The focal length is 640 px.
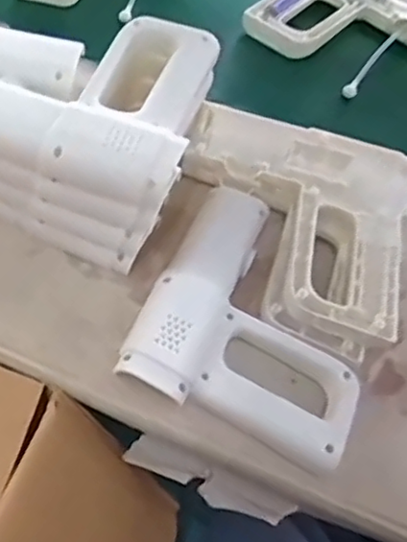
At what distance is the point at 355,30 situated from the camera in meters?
0.818

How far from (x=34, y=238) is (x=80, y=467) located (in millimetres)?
203

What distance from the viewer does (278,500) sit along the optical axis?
0.548 metres

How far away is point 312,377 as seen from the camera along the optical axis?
0.561 metres

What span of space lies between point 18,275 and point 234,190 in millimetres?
215

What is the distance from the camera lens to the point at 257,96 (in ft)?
2.591

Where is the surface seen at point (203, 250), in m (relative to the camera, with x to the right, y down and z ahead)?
(-0.001, -0.019, 0.598)

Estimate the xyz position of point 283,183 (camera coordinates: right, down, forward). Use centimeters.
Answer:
(6.9, -7.9, 59.5)

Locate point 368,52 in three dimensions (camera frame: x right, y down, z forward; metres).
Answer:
(0.197, -0.268, 0.815)

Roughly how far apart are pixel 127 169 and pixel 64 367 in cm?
17.0

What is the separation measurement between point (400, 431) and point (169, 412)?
0.612 ft

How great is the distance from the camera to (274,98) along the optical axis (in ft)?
2.584

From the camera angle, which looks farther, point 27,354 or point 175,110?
point 175,110

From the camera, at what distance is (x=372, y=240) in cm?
58.3

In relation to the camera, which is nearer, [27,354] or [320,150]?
[27,354]

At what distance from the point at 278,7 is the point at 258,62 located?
0.216 feet

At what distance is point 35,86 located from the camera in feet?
1.723

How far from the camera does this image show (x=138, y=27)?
565 mm

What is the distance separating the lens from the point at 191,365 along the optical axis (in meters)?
0.521

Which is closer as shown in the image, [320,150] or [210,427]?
[210,427]

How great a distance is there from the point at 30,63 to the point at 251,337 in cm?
30.0
